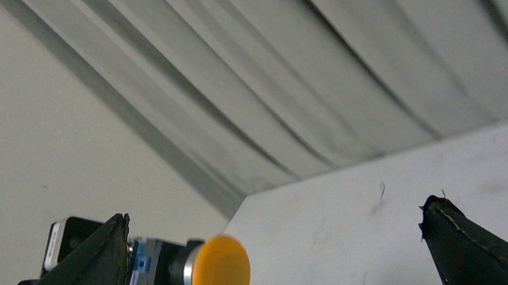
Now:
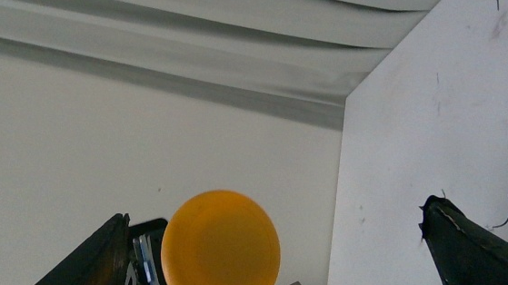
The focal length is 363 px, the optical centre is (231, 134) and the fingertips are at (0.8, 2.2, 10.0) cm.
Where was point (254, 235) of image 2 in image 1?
[243, 273]
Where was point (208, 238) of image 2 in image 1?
[223, 265]
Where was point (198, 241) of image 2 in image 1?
[218, 265]
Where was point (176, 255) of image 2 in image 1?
[205, 269]
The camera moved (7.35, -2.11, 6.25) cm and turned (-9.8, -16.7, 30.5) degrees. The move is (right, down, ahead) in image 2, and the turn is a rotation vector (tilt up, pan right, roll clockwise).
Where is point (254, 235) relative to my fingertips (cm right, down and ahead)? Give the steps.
Same point in image 1: (243, 273)
Lens distortion: small
Without the rotation = (243, 273) rotated by (9.8, 16.7, -30.5) degrees = (402, 162)
Parallax in x = 402 - 254 = 148 px
Pixels from centre = 402 - 231 = 171 px
Depth = (focal length * move right - pixels from centre * move ahead) / parallax = (363 * 7.35 - 171 * 6.25) / 148 = (2668.05 - 1068.75) / 148 = 1599.3 / 148 = 10.8 cm
Right of the camera = (x - centre x) * depth / focal length = (254 - 231) * 10.8 / 363 = 0.7 cm
Down from the camera = (y - centre y) * depth / focal length = (235 - 134) * 10.8 / 363 = 3.0 cm
Offset = (right, down, depth) - fingertips = (0.7, 3.0, 10.8) - (0.8, 2.2, 10.0) = (-0.1, 0.8, 0.8) cm
Between the fingers? maybe
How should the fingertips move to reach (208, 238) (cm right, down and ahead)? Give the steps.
Same point in image 1: (223, 265)
Lens distortion: small
Without the rotation = (223, 265) rotated by (9.8, 16.7, -30.5) degrees = (378, 164)
Parallax in x = 378 - 208 = 170 px
Pixels from centre = 378 - 231 = 147 px
Depth = (focal length * move right - pixels from centre * move ahead) / parallax = (363 * 7.35 - 147 * 6.25) / 170 = (2668.05 - 918.75) / 170 = 1749.3 / 170 = 10.3 cm
Right of the camera = (x - centre x) * depth / focal length = (208 - 231) * 10.3 / 363 = -0.7 cm
Down from the camera = (y - centre y) * depth / focal length = (238 - 134) * 10.3 / 363 = 3.0 cm
Offset = (right, down, depth) - fingertips = (-0.7, 3.0, 10.3) - (0.8, 2.2, 10.0) = (-1.5, 0.8, 0.3) cm
Between the fingers? yes
